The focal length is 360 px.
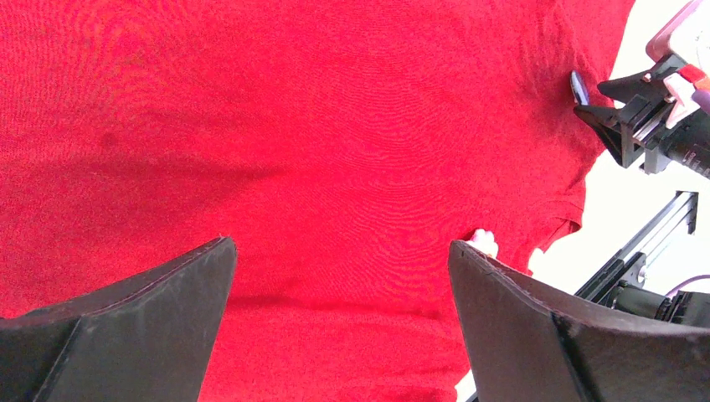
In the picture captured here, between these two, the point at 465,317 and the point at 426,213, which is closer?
the point at 465,317

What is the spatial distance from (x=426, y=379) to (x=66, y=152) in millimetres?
323

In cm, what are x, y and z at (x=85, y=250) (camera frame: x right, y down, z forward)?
(-13.1, 2.2, 17.6)

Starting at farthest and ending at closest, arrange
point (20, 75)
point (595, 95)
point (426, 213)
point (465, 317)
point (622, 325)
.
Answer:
point (595, 95) → point (426, 213) → point (20, 75) → point (465, 317) → point (622, 325)

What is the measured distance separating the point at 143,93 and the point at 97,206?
60mm

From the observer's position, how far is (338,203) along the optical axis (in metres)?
0.254

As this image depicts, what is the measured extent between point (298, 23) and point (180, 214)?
13.0 centimetres

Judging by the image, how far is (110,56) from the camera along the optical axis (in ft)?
0.552

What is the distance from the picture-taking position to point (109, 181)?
0.177m

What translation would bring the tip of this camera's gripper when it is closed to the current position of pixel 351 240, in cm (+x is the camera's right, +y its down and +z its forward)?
(0.4, 0.9, 11.6)

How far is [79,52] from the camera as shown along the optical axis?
162 mm

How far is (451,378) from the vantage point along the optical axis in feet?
1.184

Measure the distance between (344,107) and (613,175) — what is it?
1.401 feet

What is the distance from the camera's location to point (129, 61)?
0.173 m

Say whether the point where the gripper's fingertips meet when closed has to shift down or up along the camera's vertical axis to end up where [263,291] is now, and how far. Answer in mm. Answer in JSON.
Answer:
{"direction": "down", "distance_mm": 38}

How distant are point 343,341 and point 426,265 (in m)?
0.095

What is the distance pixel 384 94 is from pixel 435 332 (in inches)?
8.46

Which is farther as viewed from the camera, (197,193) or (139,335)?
(197,193)

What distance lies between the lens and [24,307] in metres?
0.165

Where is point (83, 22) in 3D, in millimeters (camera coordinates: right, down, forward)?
(-121, -82, 161)

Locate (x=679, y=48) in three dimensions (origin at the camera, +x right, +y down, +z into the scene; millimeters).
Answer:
(192, -93, 211)

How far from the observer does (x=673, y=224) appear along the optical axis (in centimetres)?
64.7

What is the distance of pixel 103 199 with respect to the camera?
0.177 m

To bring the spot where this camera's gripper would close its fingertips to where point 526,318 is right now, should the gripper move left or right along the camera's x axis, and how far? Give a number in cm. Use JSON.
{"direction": "right", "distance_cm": 4.4}

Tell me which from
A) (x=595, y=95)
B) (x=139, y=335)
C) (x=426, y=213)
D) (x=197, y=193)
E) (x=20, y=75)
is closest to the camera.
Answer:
(x=139, y=335)

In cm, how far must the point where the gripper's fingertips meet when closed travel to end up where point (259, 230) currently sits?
9.3
